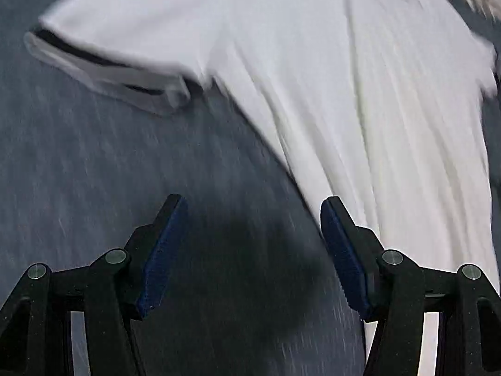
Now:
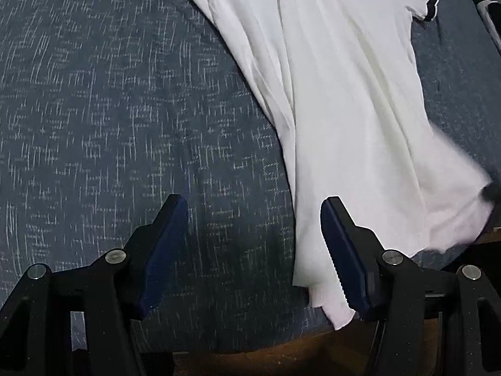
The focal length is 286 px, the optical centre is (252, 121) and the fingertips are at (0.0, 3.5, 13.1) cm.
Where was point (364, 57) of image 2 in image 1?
[444, 172]
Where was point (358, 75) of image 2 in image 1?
[439, 206]
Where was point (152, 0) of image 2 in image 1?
[202, 134]
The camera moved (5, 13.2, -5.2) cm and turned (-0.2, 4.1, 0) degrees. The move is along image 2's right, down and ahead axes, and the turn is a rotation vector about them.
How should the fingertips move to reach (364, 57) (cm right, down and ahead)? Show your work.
Match in image 1: (444, 172)
Lens distortion: too large to triangulate
Estimated depth ≈ 29.8 cm
Right of the camera ≈ 12.6 cm
Down from the camera ≈ -7.2 cm
From the fingertips = (right, down, depth) - fingertips = (12.6, -7.2, 29.8) - (0.0, 3.5, 13.1) = (12.6, -10.7, 16.7) cm
Would the fingertips close on that exact spot? no
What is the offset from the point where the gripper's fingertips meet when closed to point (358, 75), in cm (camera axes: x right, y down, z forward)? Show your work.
Match in image 1: (439, 206)
Lens distortion: too large to triangulate
Estimated depth ≈ 28.2 cm
Right of the camera ≈ 11.1 cm
Down from the camera ≈ -4.8 cm
From the fingertips = (right, down, depth) - fingertips = (11.1, -4.8, 28.2) - (0.0, 3.5, 13.1) = (11.1, -8.3, 15.1) cm
Would the fingertips close on that exact spot? no
